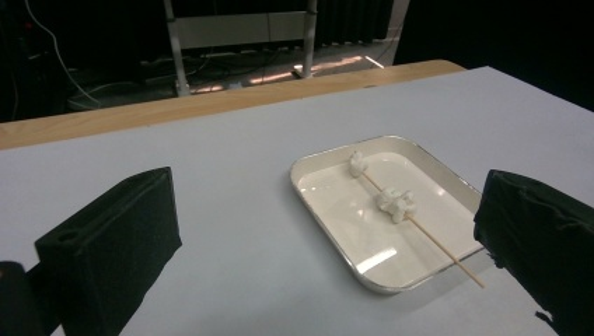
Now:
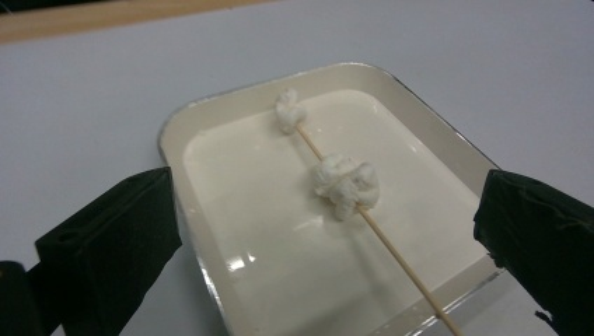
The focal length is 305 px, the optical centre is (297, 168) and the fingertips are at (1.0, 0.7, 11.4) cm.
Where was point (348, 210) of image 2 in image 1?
[400, 216]
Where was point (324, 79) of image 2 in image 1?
[375, 145]
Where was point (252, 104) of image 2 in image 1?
[333, 159]
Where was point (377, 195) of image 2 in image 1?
[416, 209]
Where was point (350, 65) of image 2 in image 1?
[391, 137]
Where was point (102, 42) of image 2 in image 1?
[227, 119]
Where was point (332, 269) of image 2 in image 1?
[395, 248]
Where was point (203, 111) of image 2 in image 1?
[310, 161]
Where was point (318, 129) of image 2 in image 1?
[375, 174]
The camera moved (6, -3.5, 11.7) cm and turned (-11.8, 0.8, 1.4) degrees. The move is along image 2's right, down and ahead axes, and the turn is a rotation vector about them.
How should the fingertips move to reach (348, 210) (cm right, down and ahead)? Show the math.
In image 1: (400, 216)
Lens distortion: small
Without the rotation = (400, 216) rotated by (11.8, -0.8, -1.4) degrees = (395, 150)
Parallax in y = 150 - 210 = -60 px
Pixels from centre = 150 - 168 = -18 px
Depth = (focal length * move down - pixels from centre * move ahead) / parallax = (305 * (-3.5) - (-18) * 11.7) / (-60) = (-1067.5 - (-210.6)) / (-60) = -856.9 / (-60) = 14.3 cm
Right of the camera = (x - centre x) * depth / focal length = (348 - 297) * 14.3 / 305 = 2.4 cm
Down from the camera = (y - centre y) * depth / focal length = (210 - 168) * 14.3 / 305 = 2.0 cm
From the fingertips = (right, down, depth) - fingertips = (2.4, 2.0, 14.3) - (1.0, 0.7, 11.4) = (1.4, 1.3, 2.9) cm
If I closed now, would that point be between the fingertips? no
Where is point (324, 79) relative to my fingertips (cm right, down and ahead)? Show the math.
In image 1: (375, 145)
Lens distortion: small
Without the rotation = (375, 145) rotated by (11.8, -0.8, -1.4) degrees = (372, 78)
Parallax in x = 372 - 324 = 48 px
Pixels from centre = 372 - 297 = 75 px
Depth = (focal length * move right - pixels from centre * move ahead) / parallax = (305 * 6 - 75 * 11.7) / 48 = (1830 - 877.5) / 48 = 952.5 / 48 = 19.8 cm
Right of the camera = (x - centre x) * depth / focal length = (324 - 297) * 19.8 / 305 = 1.8 cm
Down from the camera = (y - centre y) * depth / focal length = (79 - 168) * 19.8 / 305 = -5.8 cm
From the fingertips = (right, down, depth) - fingertips = (1.8, -5.8, 19.8) - (1.0, 0.7, 11.4) = (0.8, -6.5, 8.4) cm
If I closed now, would that point be between the fingertips? no
